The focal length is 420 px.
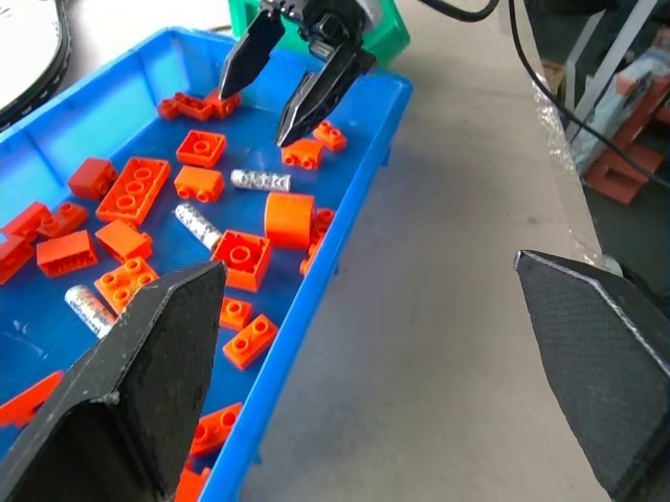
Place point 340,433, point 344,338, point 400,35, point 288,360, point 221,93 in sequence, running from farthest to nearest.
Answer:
1. point 400,35
2. point 221,93
3. point 344,338
4. point 340,433
5. point 288,360

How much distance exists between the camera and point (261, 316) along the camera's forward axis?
24.3 cm

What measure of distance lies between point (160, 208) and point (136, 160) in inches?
1.88

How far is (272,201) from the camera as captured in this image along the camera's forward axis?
26.8 centimetres

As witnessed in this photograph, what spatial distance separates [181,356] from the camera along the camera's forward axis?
0.073 m

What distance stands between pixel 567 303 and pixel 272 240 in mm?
210

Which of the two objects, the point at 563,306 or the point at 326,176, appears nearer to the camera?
the point at 563,306

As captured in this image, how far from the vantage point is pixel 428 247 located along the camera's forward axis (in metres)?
0.305

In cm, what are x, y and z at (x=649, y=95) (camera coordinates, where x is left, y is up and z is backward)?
(-100.1, 50.9, -131.0)

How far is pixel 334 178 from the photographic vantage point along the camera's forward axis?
332 millimetres

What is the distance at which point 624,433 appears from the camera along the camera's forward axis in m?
0.065

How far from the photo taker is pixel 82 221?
287mm

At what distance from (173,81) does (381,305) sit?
282mm

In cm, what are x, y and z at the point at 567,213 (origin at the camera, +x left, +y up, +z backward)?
(-19.1, 3.3, -33.9)

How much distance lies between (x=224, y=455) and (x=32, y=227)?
218 millimetres

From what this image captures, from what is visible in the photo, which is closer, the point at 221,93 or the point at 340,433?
the point at 340,433

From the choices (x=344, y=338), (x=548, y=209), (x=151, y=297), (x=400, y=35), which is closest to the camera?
(x=151, y=297)

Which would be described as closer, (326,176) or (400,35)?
(326,176)

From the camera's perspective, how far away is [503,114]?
1.373 ft

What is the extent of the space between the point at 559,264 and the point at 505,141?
0.347 m

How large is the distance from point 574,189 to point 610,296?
337 mm

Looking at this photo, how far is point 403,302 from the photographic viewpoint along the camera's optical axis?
0.899ft

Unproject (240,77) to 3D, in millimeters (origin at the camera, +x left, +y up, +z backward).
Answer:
(69, 128, -298)
